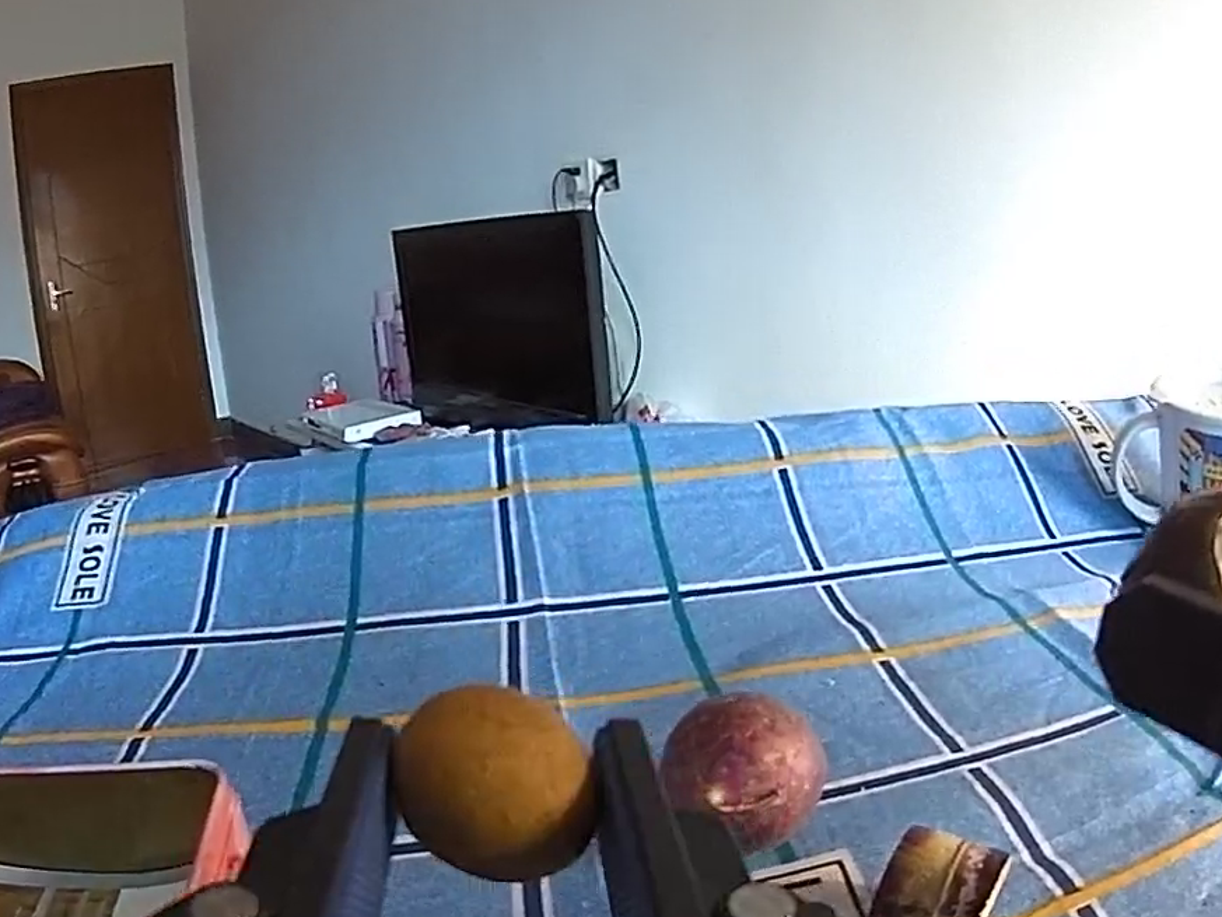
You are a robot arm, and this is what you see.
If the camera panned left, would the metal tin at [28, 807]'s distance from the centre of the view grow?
no
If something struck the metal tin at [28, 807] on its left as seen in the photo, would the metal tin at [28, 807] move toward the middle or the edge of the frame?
the middle
